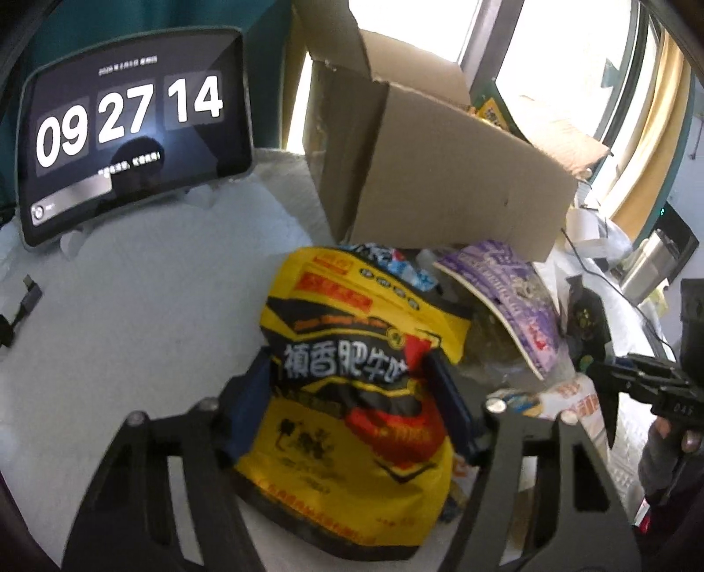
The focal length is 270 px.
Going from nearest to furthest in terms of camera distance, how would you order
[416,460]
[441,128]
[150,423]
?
1. [150,423]
2. [416,460]
3. [441,128]

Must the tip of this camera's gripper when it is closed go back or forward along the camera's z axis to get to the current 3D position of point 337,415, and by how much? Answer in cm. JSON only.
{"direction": "back", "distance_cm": 3.9}

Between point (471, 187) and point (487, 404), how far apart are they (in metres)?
0.154

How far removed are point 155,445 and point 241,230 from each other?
0.176m

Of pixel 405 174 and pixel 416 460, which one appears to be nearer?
pixel 416 460

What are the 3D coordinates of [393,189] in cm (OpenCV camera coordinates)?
(2.8, -5.9, 15.8)

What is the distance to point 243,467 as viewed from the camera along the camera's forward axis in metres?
0.089

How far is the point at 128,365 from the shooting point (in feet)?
0.356

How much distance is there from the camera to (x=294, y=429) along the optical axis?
95 millimetres

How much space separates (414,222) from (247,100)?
0.208m

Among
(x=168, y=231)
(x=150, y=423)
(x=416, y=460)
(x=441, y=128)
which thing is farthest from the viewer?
(x=168, y=231)

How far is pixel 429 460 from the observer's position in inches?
3.30

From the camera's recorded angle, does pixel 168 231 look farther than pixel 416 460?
Yes

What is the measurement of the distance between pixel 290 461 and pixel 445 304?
4.56 inches

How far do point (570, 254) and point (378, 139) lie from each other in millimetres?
436

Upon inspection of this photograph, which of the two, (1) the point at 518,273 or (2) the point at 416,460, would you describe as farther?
(1) the point at 518,273

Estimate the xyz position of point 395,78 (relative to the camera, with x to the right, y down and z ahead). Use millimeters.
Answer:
(68, -295, 297)

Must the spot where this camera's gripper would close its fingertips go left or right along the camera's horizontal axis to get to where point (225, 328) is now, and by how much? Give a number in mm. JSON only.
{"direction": "left", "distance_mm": 72}

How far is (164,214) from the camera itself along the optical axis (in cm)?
19.1

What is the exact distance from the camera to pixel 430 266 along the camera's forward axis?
174 millimetres

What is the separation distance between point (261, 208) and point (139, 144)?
0.137 metres

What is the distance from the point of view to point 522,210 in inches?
7.84

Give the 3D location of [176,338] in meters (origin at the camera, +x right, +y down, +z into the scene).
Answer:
(-0.099, 0.031, 0.131)

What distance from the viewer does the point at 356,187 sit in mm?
165

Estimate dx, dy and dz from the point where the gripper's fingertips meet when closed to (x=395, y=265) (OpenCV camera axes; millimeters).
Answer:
(30, -46, 33)

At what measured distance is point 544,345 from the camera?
120mm

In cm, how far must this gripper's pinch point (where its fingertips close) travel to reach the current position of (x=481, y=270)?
9.5
